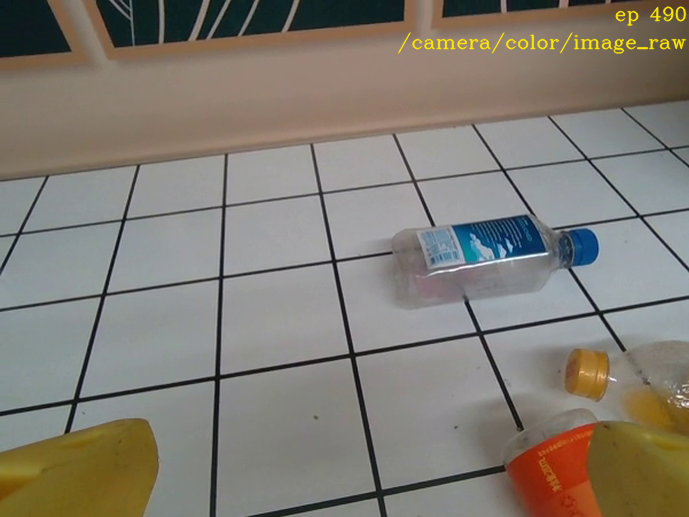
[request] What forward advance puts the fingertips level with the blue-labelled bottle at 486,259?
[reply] 0.235 m
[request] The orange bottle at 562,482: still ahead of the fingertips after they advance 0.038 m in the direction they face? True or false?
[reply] True
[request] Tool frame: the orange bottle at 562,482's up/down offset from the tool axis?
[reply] Down by 0.115 m
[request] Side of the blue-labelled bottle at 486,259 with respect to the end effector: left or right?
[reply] Right
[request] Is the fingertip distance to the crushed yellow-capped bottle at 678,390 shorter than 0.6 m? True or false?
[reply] True
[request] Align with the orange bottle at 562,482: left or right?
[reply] Right
